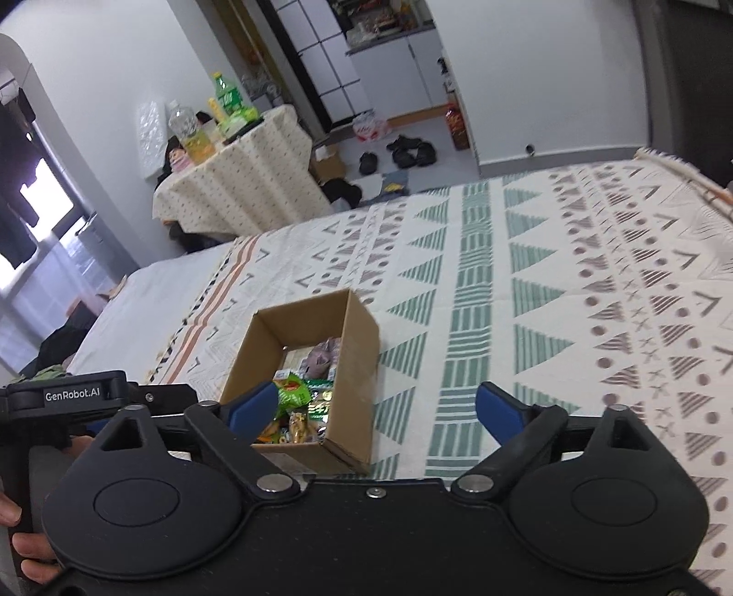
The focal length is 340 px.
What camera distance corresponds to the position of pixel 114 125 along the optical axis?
48.86 inches

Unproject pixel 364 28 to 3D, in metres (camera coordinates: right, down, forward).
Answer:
(-0.095, -2.288, 2.193)

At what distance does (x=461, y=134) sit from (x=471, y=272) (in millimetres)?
1588

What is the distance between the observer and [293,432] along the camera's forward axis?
1.135 ft

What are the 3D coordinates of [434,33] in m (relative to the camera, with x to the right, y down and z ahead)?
(0.437, -1.970, 1.923)

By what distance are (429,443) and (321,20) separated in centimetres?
342.1

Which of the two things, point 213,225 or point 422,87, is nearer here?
point 213,225

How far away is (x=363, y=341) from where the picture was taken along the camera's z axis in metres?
0.386

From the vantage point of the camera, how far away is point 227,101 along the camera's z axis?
945 millimetres

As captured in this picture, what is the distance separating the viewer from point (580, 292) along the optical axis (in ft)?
1.245

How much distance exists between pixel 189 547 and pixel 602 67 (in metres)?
1.729

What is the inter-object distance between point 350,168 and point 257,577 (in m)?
2.403

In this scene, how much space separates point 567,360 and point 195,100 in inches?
78.71

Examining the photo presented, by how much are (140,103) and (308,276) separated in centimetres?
173.7

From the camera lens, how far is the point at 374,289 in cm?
54.6

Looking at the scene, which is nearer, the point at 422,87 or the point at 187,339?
the point at 187,339

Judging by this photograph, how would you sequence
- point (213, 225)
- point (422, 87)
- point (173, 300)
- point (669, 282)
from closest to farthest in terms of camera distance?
point (669, 282)
point (173, 300)
point (213, 225)
point (422, 87)

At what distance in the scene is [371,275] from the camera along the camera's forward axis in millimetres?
581

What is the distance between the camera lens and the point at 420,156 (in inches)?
71.64

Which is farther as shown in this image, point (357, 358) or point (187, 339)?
point (187, 339)

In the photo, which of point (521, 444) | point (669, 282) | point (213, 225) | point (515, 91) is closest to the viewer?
point (521, 444)

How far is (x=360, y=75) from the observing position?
2316 millimetres

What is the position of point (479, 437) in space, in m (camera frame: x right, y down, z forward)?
(0.104, 0.137, 0.312)
